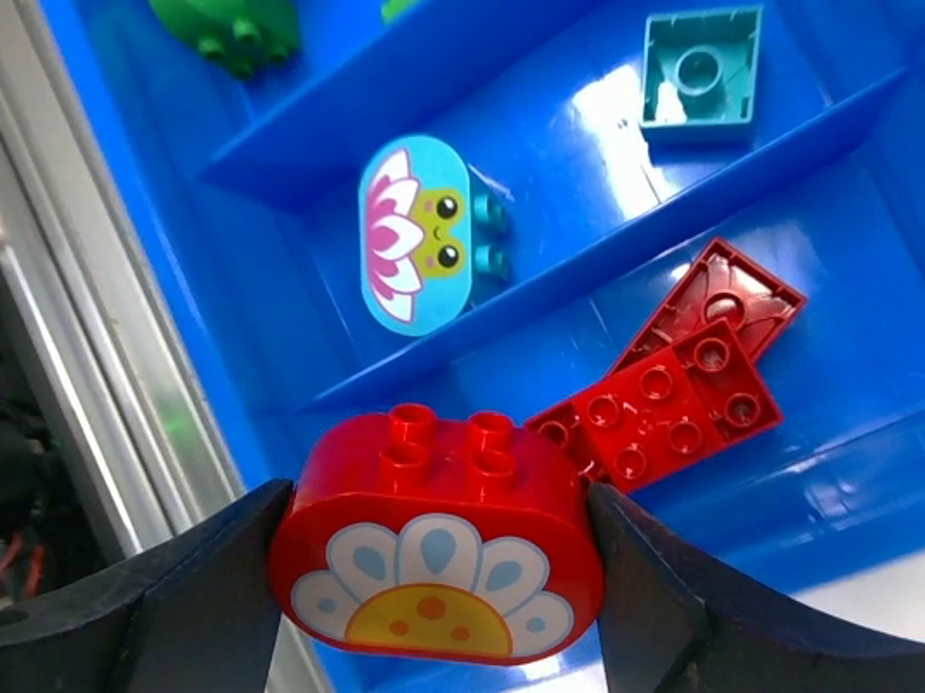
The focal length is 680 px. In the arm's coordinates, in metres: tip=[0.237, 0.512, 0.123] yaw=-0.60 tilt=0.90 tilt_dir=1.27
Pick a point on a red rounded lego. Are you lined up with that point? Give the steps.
Red rounded lego: at (437, 563)
Going straight down, the gripper lands at: (438, 498)
Gap right in the picture ≈ 0.010 m
Gap up in the picture ≈ -0.008 m
Picture right, in the arm's axes = (cos(yaw), sin(yaw)) = (cos(-0.60), sin(-0.60)) = (0.825, -0.565)
Picture up, in the arm's axes = (-sin(yaw), cos(yaw)) = (0.565, 0.825)
Move = gap right × picture right + gap up × picture up = 0.010 × (0.825, -0.565) + (-0.008) × (0.565, 0.825) = (0.004, -0.012) m
Goal = tip + move = (0.237, 0.512) + (0.004, -0.012) = (0.241, 0.500) m
Distance to move = √(0.004² + (-0.012)²) = 0.013 m
Lined up (within 0.02 m)? 0.013 < 0.02, so yes
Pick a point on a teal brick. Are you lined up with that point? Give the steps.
Teal brick: at (702, 73)
Going straight down, the gripper lands at: (438, 498)
Gap right in the picture ≈ 0.052 m
Gap up in the picture ≈ 0.118 m
Picture right, in the arm's axes = (cos(yaw), sin(yaw)) = (cos(-0.60), sin(-0.60)) = (0.825, -0.565)
Picture up, in the arm's axes = (-sin(yaw), cos(yaw)) = (0.565, 0.825)
Move = gap right × picture right + gap up × picture up = 0.052 × (0.825, -0.565) + 0.118 × (0.565, 0.825) = (0.110, 0.068) m
Goal = tip + move = (0.237, 0.512) + (0.110, 0.068) = (0.347, 0.580) m
Distance to move = √(0.110² + 0.068²) = 0.129 m
Lined up (within 0.02 m)? 0.129 ≥ 0.02, so no
